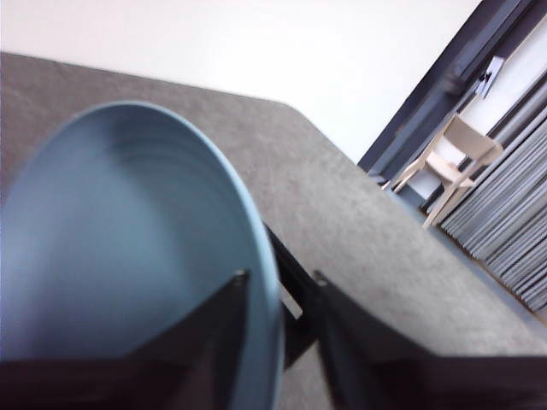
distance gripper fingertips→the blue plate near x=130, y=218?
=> 9.4 cm
